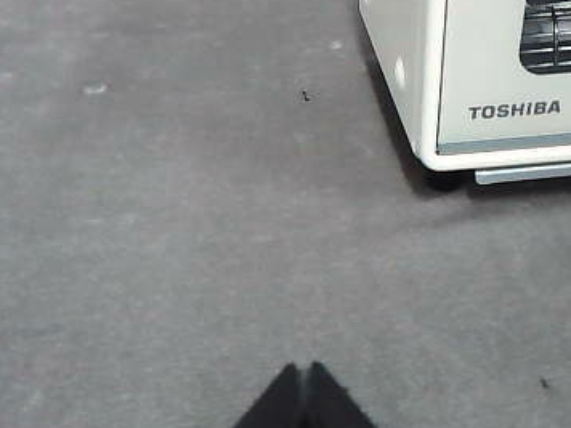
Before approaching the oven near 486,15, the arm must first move 7 centimeters right and 4 centimeters up.
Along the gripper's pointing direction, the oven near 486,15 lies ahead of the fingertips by 21 centimeters.
